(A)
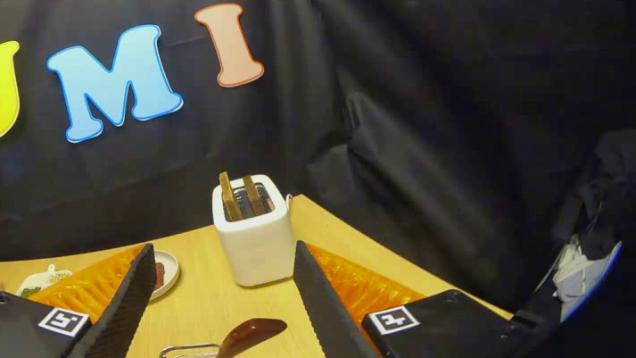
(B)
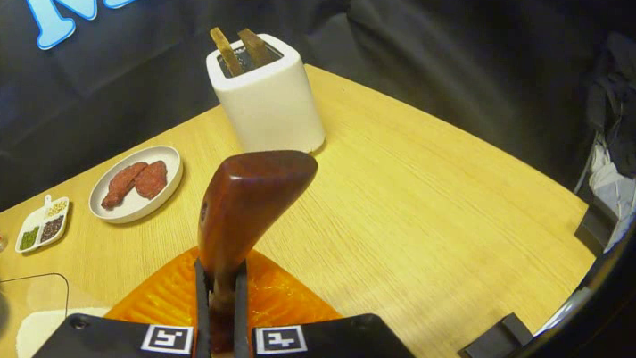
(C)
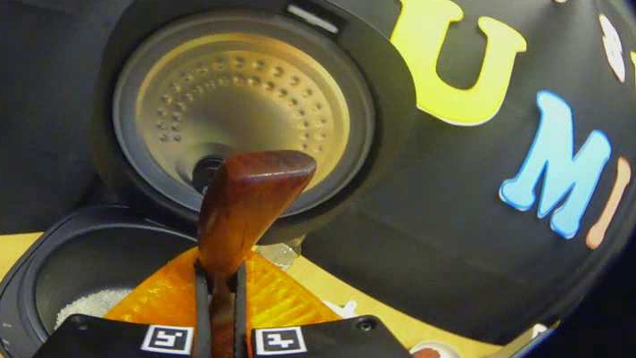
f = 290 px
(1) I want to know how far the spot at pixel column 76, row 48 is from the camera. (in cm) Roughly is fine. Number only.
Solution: 42
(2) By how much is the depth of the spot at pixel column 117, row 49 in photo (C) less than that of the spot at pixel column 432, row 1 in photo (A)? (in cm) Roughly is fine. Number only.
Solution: 48
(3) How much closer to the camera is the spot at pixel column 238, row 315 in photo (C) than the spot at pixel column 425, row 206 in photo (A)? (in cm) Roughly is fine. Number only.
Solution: 77
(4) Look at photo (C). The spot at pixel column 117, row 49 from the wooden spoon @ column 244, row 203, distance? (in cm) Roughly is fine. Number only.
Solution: 13
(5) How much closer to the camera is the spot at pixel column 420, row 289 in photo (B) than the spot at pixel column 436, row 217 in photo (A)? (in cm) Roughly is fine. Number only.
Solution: 59
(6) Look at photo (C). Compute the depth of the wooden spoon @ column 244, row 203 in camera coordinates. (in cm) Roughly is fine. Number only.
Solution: 9
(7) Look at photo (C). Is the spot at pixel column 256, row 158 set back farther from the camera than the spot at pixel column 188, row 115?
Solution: No.
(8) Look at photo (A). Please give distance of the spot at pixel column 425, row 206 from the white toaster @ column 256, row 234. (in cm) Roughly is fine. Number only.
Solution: 59
